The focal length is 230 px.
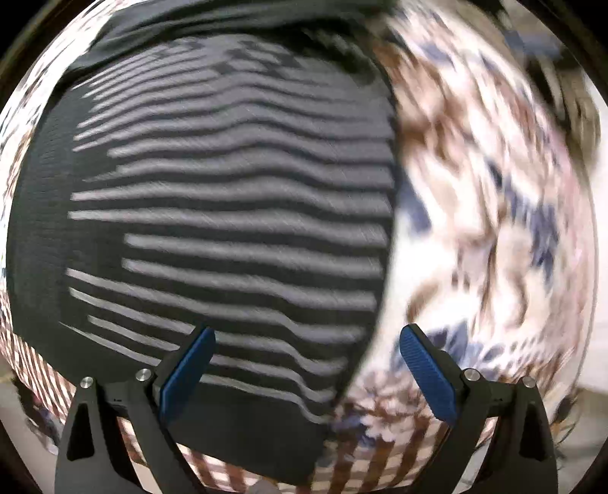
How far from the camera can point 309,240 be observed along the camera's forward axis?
0.395 ft

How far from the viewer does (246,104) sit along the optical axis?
4.91 inches

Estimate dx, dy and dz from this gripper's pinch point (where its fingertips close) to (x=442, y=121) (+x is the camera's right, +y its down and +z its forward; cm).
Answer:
(10.3, -13.6, 0.2)

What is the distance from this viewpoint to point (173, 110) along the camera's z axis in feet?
0.399

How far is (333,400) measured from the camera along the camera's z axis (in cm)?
12.1

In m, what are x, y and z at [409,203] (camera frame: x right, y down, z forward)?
(0.061, -0.030, 0.126)

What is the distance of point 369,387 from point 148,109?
0.828ft

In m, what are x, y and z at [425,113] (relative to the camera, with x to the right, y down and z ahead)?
(0.089, -0.105, 0.134)

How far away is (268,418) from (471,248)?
0.164 m

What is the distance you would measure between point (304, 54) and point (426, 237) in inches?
6.43

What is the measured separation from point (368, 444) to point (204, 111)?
0.837ft

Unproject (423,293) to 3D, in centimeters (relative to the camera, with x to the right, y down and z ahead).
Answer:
(6.7, 2.3, 12.0)

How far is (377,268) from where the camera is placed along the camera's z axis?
0.402 feet

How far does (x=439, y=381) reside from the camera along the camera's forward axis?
0.207 ft

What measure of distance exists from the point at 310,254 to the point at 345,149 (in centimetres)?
6.6

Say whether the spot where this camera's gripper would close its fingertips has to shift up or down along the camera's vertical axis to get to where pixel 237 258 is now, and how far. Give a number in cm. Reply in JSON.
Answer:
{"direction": "up", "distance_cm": 3.2}

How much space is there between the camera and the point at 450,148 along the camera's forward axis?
0.426 ft

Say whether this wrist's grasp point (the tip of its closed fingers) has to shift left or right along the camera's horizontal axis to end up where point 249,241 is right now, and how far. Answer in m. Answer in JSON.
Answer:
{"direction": "left", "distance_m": 0.030}

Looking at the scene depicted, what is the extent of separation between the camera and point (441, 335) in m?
0.117

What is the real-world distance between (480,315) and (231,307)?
153 millimetres

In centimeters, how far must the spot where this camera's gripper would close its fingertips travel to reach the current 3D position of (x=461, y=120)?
18.8

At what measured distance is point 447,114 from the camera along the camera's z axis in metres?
0.134
